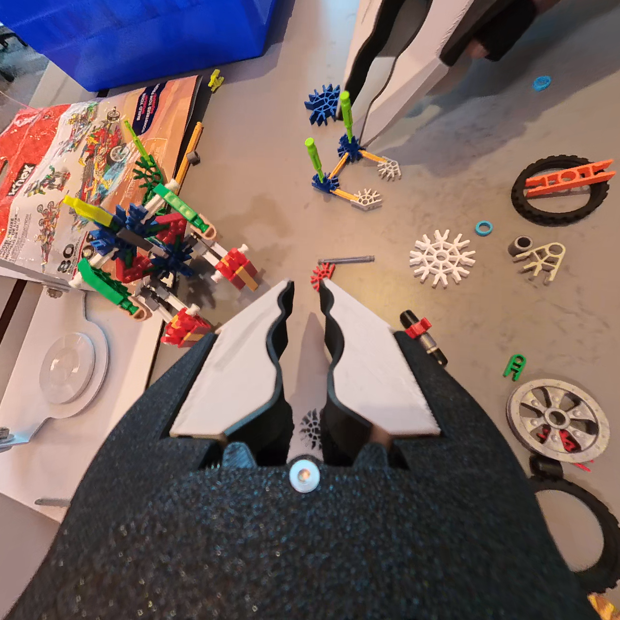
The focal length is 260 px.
sensor-to-grey rod at pixel (x=345, y=260) distance	18.8 centimetres
sensor-to-assembly at pixel (x=349, y=151) distance	20.6 centimetres
sensor-to-white snowflake connector at pixel (x=442, y=258) distance	17.2 centimetres
sensor-to-printed pack at pixel (x=84, y=151) distance	30.7 centimetres
sensor-to-grey wheel at pixel (x=557, y=419) distance	13.6 centimetres
